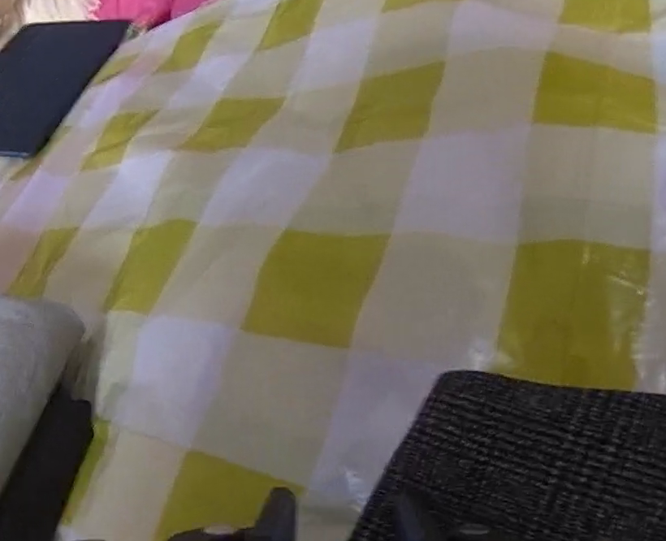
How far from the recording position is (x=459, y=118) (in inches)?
10.72

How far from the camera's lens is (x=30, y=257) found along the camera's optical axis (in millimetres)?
373

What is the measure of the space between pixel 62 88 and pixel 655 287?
1.791ft

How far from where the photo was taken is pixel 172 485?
22.8cm

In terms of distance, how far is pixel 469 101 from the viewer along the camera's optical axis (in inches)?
10.77

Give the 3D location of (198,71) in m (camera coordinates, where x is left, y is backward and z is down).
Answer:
(0.101, -0.437, -0.154)

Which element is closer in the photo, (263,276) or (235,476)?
(235,476)

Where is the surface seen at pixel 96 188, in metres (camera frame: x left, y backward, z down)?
(0.159, -0.388, -0.059)

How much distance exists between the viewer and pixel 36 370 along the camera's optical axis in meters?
0.263

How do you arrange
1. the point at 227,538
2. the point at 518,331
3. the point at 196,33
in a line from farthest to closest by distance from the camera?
1. the point at 196,33
2. the point at 518,331
3. the point at 227,538

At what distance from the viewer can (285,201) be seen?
29.5 cm

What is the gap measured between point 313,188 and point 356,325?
0.086 meters

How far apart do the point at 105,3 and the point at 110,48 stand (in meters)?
0.113

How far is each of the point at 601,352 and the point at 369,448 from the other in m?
0.087

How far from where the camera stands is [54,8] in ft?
2.131

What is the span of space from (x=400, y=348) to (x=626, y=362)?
0.271ft

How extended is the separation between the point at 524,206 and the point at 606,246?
0.125ft

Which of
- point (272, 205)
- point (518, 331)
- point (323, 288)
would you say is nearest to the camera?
point (518, 331)

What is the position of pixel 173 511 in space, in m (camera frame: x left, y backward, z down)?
(0.064, -0.222, 0.094)

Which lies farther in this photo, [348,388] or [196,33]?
[196,33]

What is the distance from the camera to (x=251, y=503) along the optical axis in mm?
211

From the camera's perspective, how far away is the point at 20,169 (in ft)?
1.530

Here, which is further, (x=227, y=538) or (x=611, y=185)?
(x=611, y=185)
